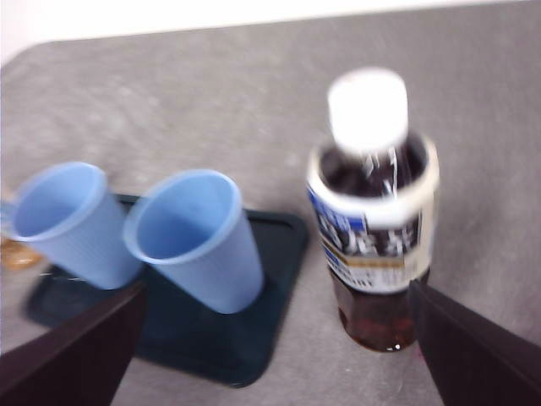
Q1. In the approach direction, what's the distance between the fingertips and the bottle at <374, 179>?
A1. ~4.5 cm

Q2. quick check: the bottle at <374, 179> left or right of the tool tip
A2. right

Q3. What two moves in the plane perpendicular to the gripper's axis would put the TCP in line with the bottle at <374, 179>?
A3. right by 3.9 cm, then up by 2.4 cm

